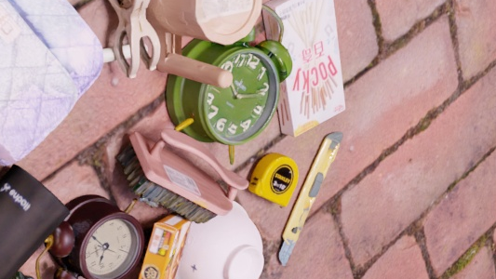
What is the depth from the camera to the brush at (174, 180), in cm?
87.0
